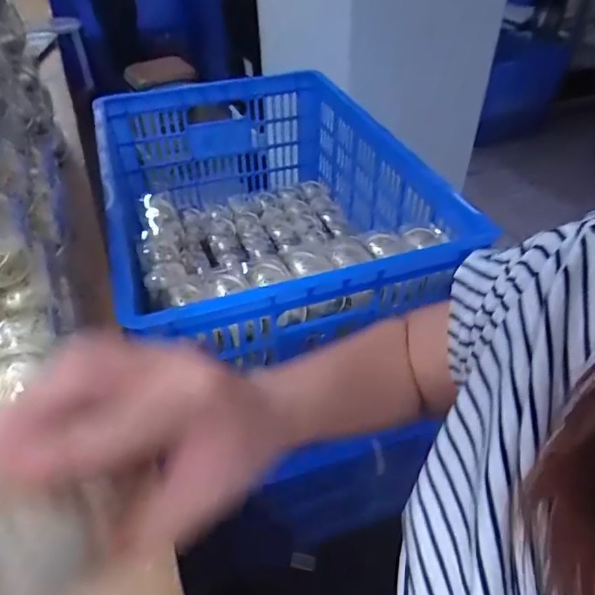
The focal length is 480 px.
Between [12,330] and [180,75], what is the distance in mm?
2055

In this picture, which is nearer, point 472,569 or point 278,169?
point 472,569

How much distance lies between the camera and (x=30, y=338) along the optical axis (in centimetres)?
38.7

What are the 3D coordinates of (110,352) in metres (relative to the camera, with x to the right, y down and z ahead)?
(-0.080, 0.023, 0.206)

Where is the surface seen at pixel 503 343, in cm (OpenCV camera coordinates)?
(10.9, 2.5, 25.5)

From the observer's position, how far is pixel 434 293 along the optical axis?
0.65 m

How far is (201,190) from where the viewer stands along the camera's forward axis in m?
1.15

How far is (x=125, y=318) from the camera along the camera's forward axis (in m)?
0.49

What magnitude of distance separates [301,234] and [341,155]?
0.19 meters

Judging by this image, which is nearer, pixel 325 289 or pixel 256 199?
pixel 325 289

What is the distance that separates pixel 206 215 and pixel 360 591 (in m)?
0.82

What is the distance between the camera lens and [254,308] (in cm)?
53.6

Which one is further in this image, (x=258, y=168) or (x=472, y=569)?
(x=258, y=168)

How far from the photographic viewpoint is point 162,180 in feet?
3.64

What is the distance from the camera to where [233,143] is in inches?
44.48

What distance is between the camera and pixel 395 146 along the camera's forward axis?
2.633ft

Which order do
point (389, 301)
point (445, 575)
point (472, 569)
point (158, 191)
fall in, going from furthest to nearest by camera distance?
point (158, 191)
point (389, 301)
point (445, 575)
point (472, 569)

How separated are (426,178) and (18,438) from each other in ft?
2.26

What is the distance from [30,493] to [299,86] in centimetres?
104.0

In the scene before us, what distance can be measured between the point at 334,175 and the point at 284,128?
0.17 meters

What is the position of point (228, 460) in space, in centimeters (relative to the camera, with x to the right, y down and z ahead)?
(-3.1, 7.3, 21.5)

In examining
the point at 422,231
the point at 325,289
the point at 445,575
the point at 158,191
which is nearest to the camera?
the point at 445,575

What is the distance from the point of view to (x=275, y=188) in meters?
1.19
